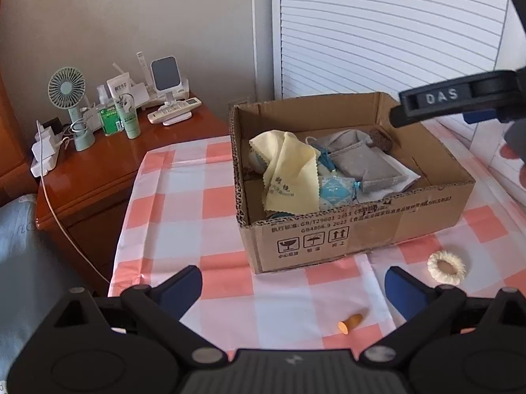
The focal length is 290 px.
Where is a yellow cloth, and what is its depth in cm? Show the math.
Position in the image: (291, 179)
Opposite edges: (263, 177), (316, 166)
Size in pixels = √((316 - 263)² + (177 - 166)²) = 54 px
Actual size ≈ 6.3 cm
Distance from the camera = focal length × actual size / size in pixels = 290 × 6.3 / 54 = 33.8 cm
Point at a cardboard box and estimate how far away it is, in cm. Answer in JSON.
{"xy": [431, 205], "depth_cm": 28.4}
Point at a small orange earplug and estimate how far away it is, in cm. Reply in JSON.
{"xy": [348, 324], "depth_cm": 24.7}
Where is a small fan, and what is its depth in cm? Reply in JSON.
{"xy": [65, 88], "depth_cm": 49.5}
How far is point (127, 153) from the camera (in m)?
0.561
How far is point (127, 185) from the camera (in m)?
0.507
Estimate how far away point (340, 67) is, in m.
0.739
